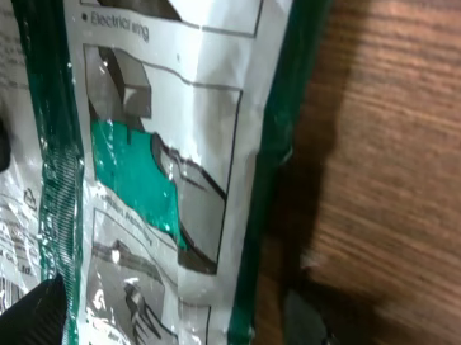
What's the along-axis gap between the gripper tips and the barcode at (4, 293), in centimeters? Approximately 5.6 centimeters.
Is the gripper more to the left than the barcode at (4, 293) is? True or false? False
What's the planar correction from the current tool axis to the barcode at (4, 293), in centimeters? 7.0 centimeters left, 5.3 centimeters down.
